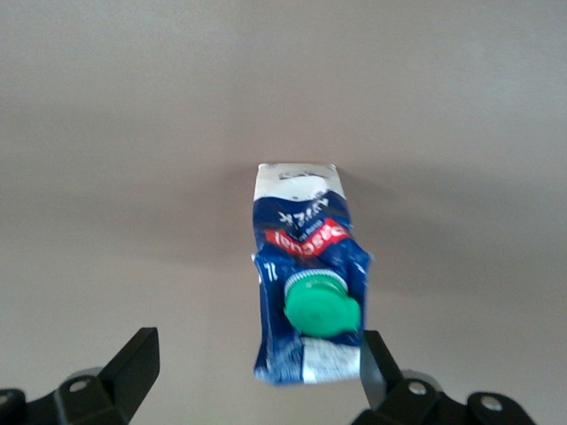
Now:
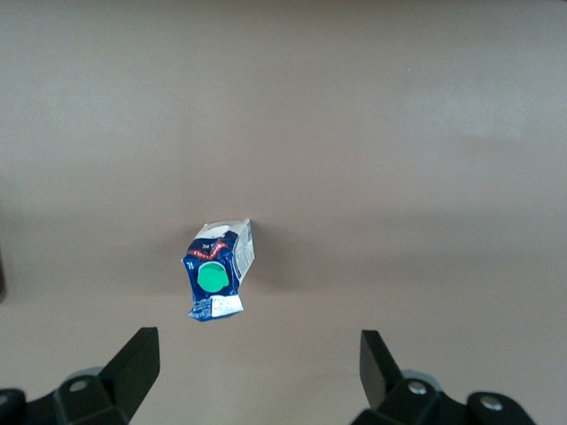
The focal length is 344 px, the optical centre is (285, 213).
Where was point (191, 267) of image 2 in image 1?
[274, 276]
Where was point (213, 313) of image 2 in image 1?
[306, 374]
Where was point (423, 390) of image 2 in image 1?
on the gripper
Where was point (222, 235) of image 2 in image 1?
[320, 200]
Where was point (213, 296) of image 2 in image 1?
[309, 338]
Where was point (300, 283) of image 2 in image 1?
[396, 277]
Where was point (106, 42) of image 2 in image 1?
out of view
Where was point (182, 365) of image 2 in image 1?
[201, 360]
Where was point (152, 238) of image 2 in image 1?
[174, 177]
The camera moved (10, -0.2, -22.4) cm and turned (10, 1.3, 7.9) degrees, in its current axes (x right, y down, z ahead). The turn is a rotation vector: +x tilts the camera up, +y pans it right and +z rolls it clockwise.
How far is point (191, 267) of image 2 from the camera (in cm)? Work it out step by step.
Same point in image 1: (274, 276)
Lens distortion: small
Corrected for the turn = (274, 276) rotated by (-10, -1.3, -7.9) degrees = (279, 342)
Disparity in x = 279 - 191 = 88 px
Pixels from centre = 279 - 285 = -6 px
Depth = (focal length * move right - pixels from centre * move ahead) / disparity = (344 * 10 - (-6) * (-22.4)) / 88 = (3440 - 134.4) / 88 = 3305.6 / 88 = 37.6 cm
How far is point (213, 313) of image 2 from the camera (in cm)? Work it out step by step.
Same point in image 1: (306, 374)
Lens distortion: small
Corrected for the turn = (306, 374) rotated by (-10, -1.3, -7.9) degrees = (329, 449)
Disparity in y = 449 - 313 = 136 px
Pixels from centre = 449 - 213 = 236 px
Depth = (focal length * move down - pixels from centre * move ahead) / disparity = (344 * (-0.2) - 236 * (-22.4)) / 136 = (-68.8 - (-5286.4)) / 136 = 5217.6 / 136 = 38.4 cm
